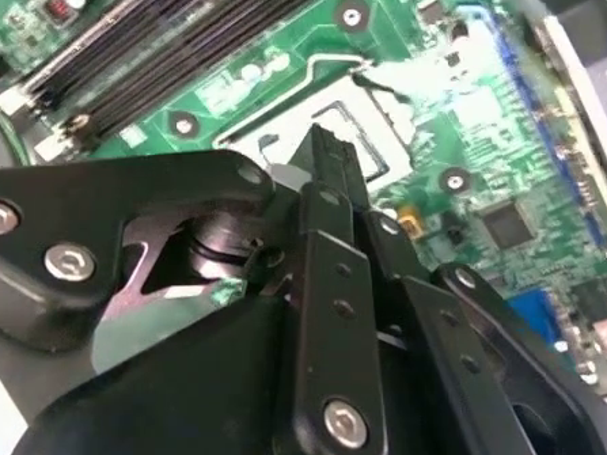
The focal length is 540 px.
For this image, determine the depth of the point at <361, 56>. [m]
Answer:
0.183 m
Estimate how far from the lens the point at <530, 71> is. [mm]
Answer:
138 mm
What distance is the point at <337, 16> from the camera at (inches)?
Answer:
6.9 in
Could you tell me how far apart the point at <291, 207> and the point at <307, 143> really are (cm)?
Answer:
3.6 cm
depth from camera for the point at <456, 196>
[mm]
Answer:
214 mm
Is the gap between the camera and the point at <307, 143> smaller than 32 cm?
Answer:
yes
